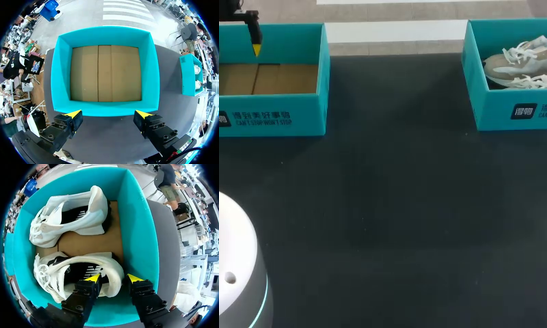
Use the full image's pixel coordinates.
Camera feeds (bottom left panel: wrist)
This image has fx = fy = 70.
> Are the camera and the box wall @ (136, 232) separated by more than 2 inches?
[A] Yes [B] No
[A] Yes
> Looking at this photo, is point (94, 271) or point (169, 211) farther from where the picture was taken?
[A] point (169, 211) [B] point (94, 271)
[A] point (169, 211)
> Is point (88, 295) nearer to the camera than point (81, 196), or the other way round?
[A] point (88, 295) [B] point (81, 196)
[A] point (88, 295)
